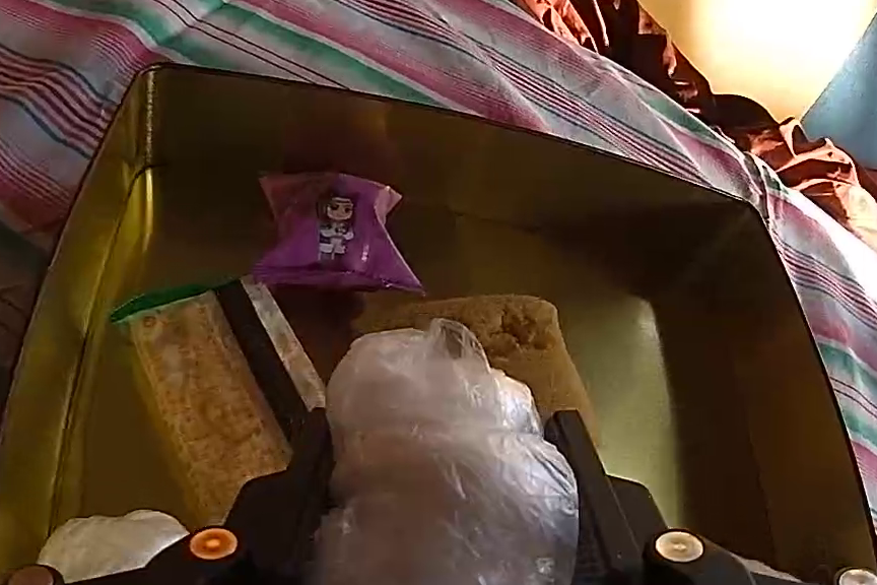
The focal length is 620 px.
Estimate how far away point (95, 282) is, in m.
0.185
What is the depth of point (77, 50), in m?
0.247
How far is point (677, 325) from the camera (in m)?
0.281
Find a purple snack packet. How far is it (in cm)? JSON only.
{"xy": [335, 241], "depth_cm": 20.2}
